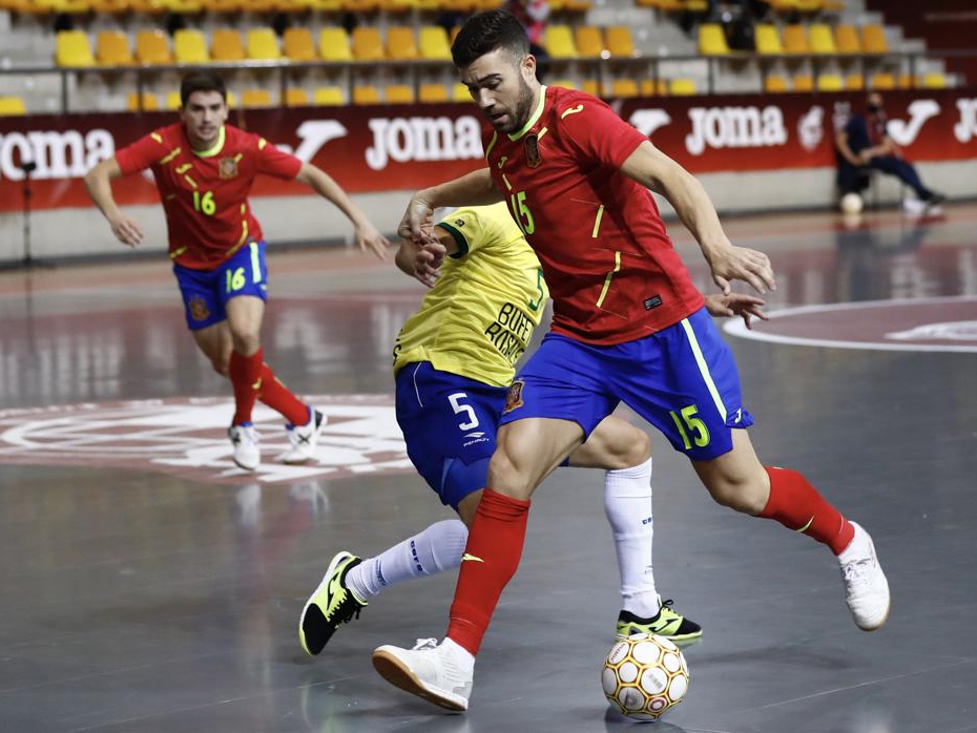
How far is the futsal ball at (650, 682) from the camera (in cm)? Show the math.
Opposite edges: (600, 676), (690, 676)
Actual size ≈ 24.5 cm
Size in the image = 690 - 600 = 90 px
Focal length ≈ 2040 px
Distance from the camera = focal length · actual size / size in the image = 2040 · 24.5 / 90 = 555.3 cm
